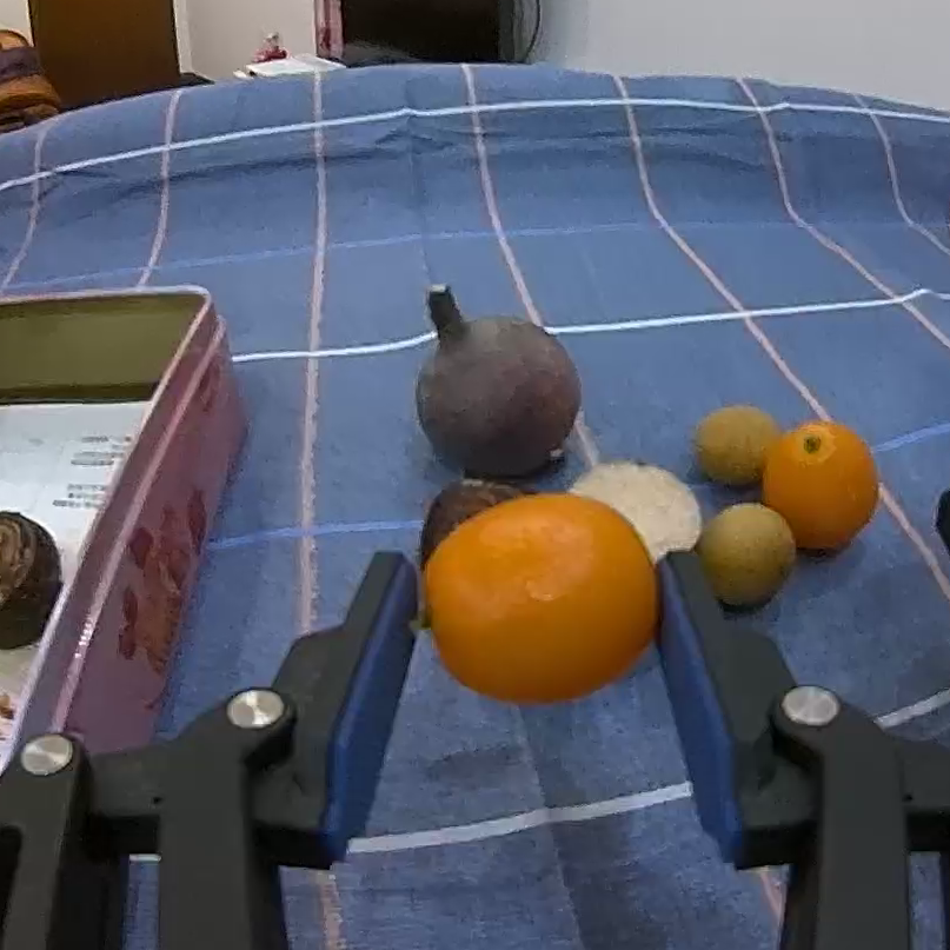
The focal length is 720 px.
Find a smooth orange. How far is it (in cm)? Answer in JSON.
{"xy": [543, 591], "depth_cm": 10.4}
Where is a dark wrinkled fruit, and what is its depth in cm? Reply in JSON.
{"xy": [497, 389], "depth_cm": 19.4}
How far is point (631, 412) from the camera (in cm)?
24.4
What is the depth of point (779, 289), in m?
0.320
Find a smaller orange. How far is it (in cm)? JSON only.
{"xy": [818, 475], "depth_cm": 17.9}
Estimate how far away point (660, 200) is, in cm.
38.7
